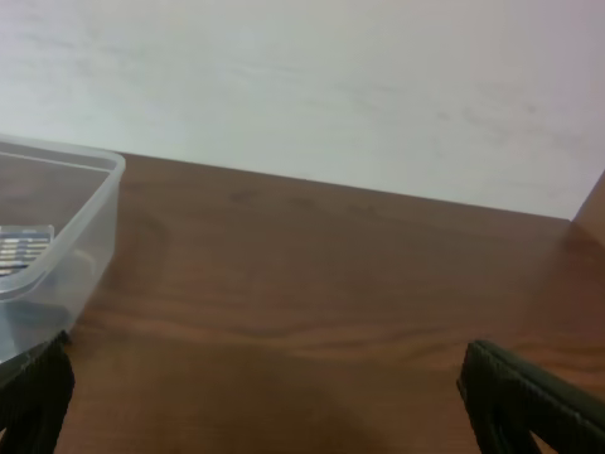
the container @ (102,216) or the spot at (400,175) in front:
The container @ (102,216).
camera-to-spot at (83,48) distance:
19 in.
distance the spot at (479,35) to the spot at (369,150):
8 in.
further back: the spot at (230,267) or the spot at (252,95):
The spot at (252,95).
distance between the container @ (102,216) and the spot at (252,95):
12 in.
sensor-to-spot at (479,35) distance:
21 in.
